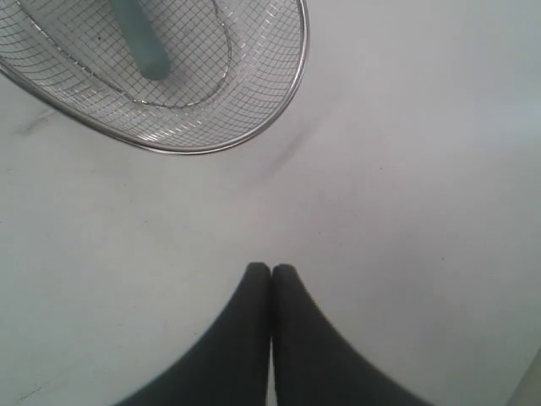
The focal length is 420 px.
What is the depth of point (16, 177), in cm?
30.2
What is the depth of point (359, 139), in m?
0.397
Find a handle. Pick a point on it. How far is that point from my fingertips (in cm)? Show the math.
Where the fingertips would meet: at (267, 295), depth ≈ 12.0 cm
Handle: at (147, 50), depth ≈ 30.8 cm
Ahead = object depth − fingertip depth = 30.8 − 12.0 = 18.8 cm
Right of the fingertips ≈ -8.9 cm
Down from the fingertips ≈ -13.1 cm
Straight-line distance = √(ahead² + right² + down²) = √(18.8² + (-8.9)² + (-13.1)²) = 24.6 cm
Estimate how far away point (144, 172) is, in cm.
33.1
